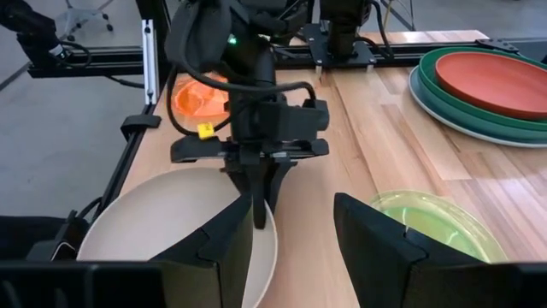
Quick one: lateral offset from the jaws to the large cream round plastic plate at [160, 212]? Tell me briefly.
Approximately 14 centimeters left.
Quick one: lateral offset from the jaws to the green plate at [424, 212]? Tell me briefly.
Approximately 17 centimeters right.
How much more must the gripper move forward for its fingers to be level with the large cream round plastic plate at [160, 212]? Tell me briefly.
Something like 19 centimeters.
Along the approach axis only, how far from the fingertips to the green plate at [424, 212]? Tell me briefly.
Estimated 19 centimeters.
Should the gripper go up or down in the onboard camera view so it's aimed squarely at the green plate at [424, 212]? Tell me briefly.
Down, in the image.
